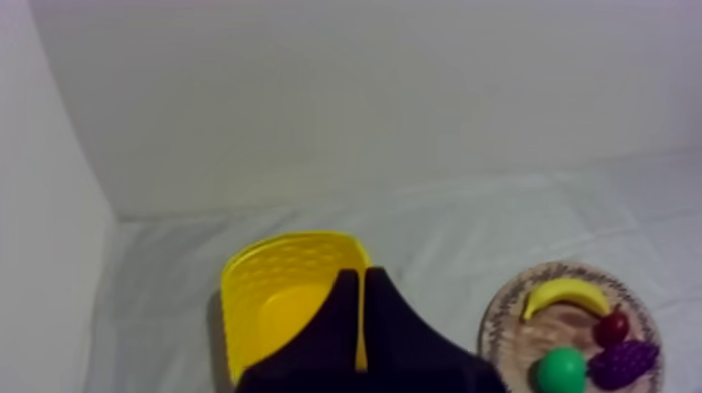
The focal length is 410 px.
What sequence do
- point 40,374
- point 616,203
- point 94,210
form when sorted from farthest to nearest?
point 616,203 → point 94,210 → point 40,374

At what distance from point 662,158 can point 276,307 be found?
3.370 feet

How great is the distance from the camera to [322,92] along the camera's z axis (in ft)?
2.055

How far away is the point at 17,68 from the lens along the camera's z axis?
0.406 metres

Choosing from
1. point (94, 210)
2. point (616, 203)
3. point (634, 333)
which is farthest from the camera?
point (616, 203)

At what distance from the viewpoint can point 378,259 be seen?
65.4cm

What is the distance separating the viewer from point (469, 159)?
29.90 inches

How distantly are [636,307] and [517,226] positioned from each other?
274 millimetres

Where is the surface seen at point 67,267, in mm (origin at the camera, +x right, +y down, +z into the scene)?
(-448, 106, 518)

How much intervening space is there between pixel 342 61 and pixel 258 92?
0.139 m

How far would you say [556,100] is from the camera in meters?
0.700

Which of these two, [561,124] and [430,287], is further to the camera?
[561,124]

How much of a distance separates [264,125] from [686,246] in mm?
890

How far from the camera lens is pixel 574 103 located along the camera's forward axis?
71.1cm

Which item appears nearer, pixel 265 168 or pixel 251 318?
pixel 251 318

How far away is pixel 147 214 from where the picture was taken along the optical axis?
2.343ft

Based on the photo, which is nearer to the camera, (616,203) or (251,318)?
(251,318)

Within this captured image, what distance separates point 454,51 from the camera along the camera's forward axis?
61.2cm

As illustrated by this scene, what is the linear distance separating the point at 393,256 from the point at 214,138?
355 mm

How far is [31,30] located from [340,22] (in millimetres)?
490

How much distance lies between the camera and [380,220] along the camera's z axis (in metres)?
0.717

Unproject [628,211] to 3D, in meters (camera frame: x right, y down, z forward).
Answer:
(0.592, 0.025, 0.714)

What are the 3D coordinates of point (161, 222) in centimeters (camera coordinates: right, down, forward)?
(-36.1, 4.3, 71.2)
